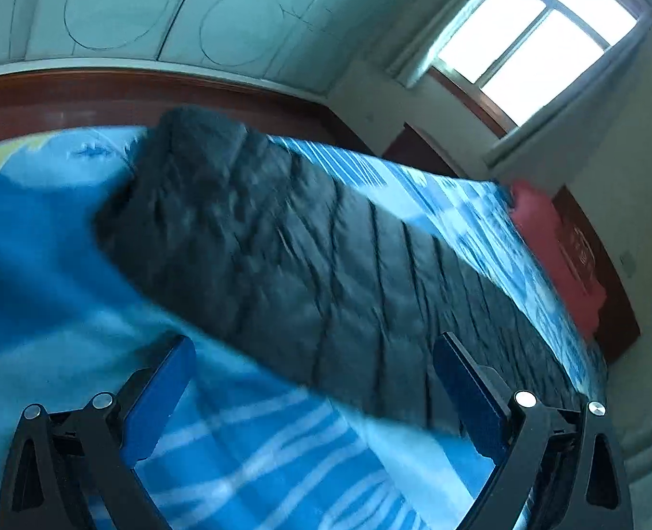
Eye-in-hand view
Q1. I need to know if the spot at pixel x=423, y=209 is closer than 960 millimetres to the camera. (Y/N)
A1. Y.

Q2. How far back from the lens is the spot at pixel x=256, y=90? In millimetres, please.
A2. 1687 millimetres.

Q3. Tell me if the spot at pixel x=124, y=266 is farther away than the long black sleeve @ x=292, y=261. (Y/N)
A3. N.

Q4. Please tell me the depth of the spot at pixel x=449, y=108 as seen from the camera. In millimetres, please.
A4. 1601 millimetres.

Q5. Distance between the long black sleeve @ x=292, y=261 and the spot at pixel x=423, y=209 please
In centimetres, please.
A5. 28.2 centimetres.

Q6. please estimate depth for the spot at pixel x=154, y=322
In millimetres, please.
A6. 108 millimetres.

